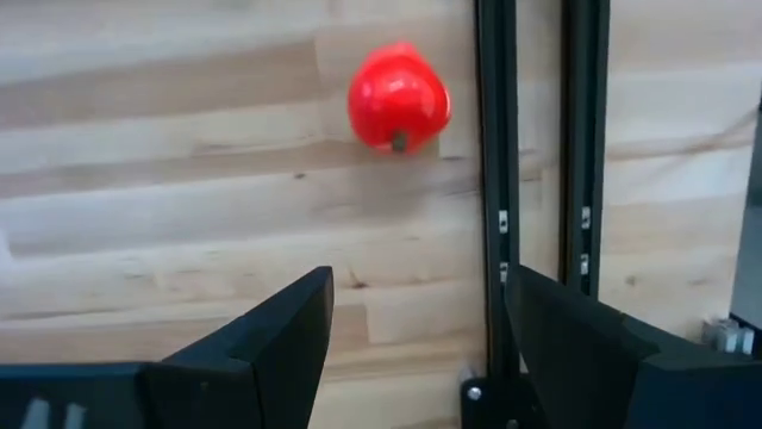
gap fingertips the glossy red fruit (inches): 5.0
